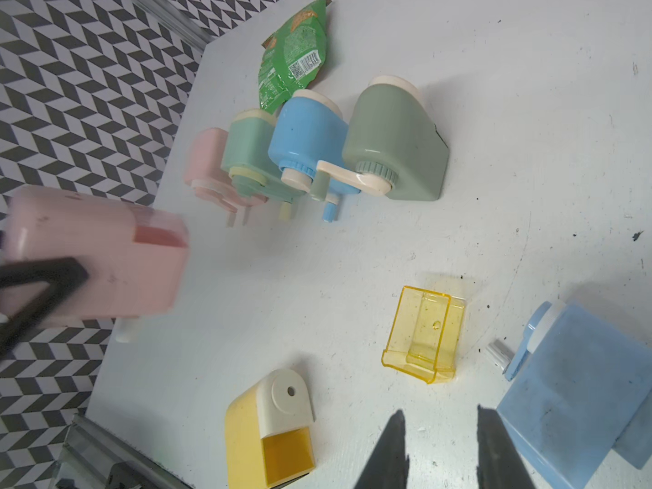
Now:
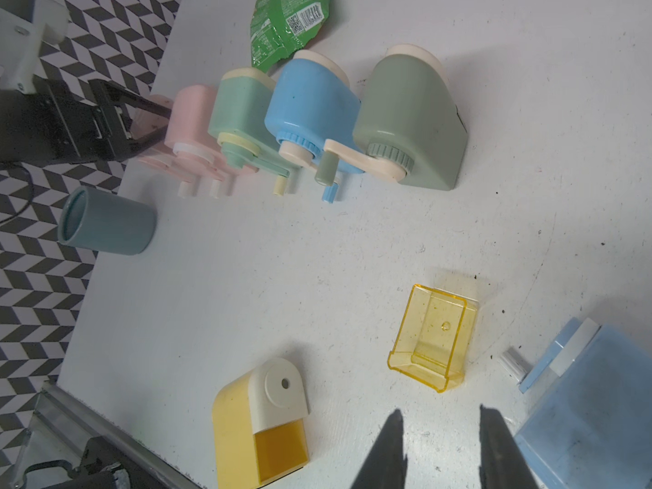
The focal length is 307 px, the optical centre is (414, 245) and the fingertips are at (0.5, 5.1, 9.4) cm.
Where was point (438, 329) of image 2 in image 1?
[430, 329]
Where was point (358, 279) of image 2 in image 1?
[356, 289]
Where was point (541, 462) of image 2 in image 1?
[517, 434]
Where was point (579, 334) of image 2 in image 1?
[549, 314]
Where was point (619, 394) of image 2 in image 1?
[583, 363]
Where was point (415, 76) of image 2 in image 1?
[393, 100]
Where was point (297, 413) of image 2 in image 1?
[303, 421]
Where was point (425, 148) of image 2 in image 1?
[407, 162]
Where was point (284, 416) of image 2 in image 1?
[290, 422]
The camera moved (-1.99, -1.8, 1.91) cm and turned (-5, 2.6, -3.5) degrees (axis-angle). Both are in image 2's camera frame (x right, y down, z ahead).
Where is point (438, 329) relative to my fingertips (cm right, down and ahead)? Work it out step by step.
In image 1: (430, 329)
Lens distortion: small
With the camera's turn undone = (430, 329) rotated by (5, -2.6, 3.5) degrees = (412, 301)
Shift in y = 301 - 329 = -28 px
Pixels from centre = 301 - 245 = 56 px
Depth = (focal length · move down - pixels from centre · move ahead) / shift = (307 · (-1.8) - 56 · 1.91) / (-28) = (-552.6 - 106.96) / (-28) = -659.56 / (-28) = 23.6 cm
Right of the camera ≈ 1.8 cm
Down from the camera ≈ 6.0 cm
Offset = (right, down, depth) - fingertips = (1.8, 6.0, 23.6) - (0.5, 5.1, 9.4) = (1.3, 0.9, 14.2) cm
Between the fingers? no
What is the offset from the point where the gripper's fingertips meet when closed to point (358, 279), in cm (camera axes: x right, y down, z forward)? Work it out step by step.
In image 1: (356, 289)
Lens distortion: small
With the camera's turn undone = (356, 289) rotated by (5, -2.6, 3.5) degrees = (340, 258)
Shift in y = 258 - 279 = -21 px
Pixels from centre = 258 - 245 = 13 px
Depth = (focal length · move down - pixels from centre · move ahead) / shift = (307 · (-1.8) - 13 · 1.91) / (-21) = (-552.6 - 24.83) / (-21) = -577.43 / (-21) = 27.5 cm
Right of the camera ≈ -5.0 cm
Down from the camera ≈ 2.8 cm
Offset = (right, down, depth) - fingertips = (-5.0, 2.8, 27.5) - (0.5, 5.1, 9.4) = (-5.5, -2.3, 18.1) cm
Between the fingers? no
